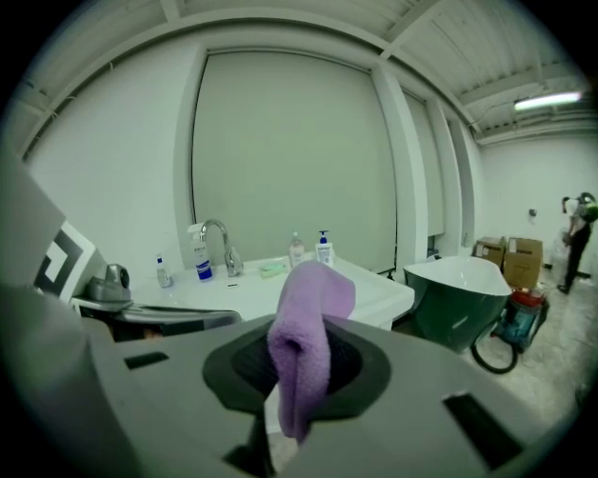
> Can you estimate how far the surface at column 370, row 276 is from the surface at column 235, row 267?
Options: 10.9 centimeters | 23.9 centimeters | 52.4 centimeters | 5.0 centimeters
52.4 centimeters
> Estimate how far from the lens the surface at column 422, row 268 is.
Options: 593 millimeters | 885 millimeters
885 millimeters
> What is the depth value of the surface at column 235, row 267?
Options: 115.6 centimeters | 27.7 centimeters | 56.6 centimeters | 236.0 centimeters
56.6 centimeters
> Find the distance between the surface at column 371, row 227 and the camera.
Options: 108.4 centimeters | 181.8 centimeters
108.4 centimeters
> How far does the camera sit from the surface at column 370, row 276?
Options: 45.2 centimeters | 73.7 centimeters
45.2 centimeters
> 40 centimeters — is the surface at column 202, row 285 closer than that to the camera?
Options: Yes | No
No
